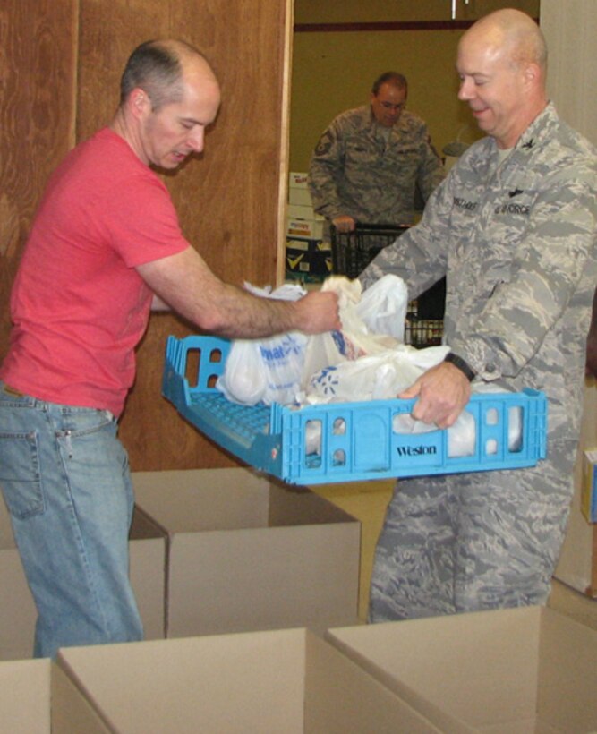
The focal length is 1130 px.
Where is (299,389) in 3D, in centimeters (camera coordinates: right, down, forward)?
(0, 5, 254)

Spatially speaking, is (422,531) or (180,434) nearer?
(422,531)

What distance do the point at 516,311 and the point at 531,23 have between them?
730 mm

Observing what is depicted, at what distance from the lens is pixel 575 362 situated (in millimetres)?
2588

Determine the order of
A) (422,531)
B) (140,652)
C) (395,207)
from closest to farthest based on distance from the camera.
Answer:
1. (140,652)
2. (422,531)
3. (395,207)

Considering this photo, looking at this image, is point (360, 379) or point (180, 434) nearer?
point (360, 379)

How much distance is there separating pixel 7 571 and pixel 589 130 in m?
2.39

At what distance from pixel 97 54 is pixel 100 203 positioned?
1467mm

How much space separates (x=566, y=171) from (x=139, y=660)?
140cm

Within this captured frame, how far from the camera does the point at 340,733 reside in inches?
70.1

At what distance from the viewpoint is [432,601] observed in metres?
2.80

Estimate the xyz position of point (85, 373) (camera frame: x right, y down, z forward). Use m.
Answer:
(-0.42, 0.01, 2.24)

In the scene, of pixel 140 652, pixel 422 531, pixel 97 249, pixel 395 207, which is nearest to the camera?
pixel 140 652

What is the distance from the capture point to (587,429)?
13.0ft

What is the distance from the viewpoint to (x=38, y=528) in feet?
7.42

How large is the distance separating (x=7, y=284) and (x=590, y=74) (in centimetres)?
206

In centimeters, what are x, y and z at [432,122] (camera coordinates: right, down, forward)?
(138, -252, 1159)

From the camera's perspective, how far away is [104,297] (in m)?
2.22

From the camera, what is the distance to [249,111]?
3.67 metres

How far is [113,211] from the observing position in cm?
213

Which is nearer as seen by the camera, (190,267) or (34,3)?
(190,267)

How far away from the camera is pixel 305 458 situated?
1.98 metres

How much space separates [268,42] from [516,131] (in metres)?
1.31
